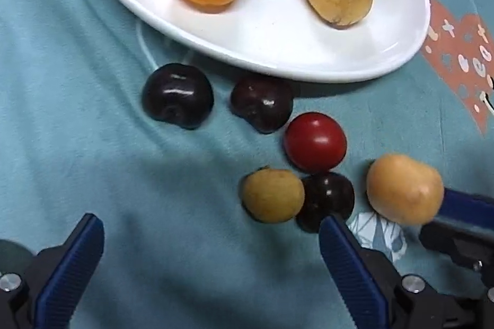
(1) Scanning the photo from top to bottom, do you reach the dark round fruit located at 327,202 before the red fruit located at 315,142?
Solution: no
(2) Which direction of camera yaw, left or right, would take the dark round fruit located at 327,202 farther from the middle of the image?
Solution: left
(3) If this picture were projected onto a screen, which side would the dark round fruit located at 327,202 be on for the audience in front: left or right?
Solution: right
